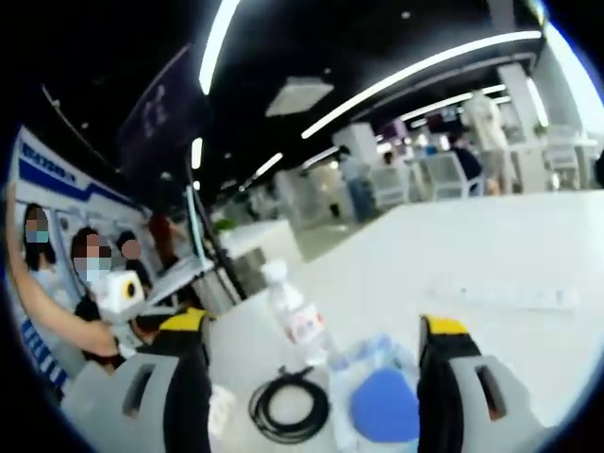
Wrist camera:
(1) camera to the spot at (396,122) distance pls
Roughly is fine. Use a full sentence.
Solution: The distance from the camera to the spot at (396,122) is 2.7m.
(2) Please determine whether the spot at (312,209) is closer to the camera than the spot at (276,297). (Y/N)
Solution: N
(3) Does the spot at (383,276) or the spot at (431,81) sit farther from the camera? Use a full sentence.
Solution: Comparing the spot at (431,81) and the spot at (383,276), the more distant object is the spot at (431,81).
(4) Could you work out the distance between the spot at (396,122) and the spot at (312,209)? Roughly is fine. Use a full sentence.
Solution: The distance of the spot at (396,122) from the spot at (312,209) is about 3.1m.
